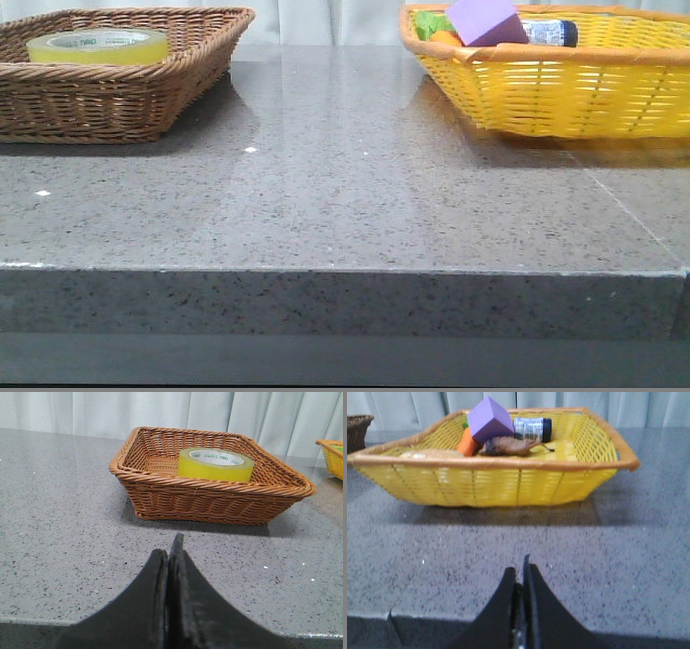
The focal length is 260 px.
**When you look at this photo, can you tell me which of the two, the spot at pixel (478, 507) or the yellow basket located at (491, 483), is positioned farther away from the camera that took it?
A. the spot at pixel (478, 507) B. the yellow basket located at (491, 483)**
A

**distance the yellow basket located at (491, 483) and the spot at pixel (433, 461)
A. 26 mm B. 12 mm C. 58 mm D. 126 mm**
C

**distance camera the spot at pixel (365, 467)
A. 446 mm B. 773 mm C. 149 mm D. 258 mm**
D

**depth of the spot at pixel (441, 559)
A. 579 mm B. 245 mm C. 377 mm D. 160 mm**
B

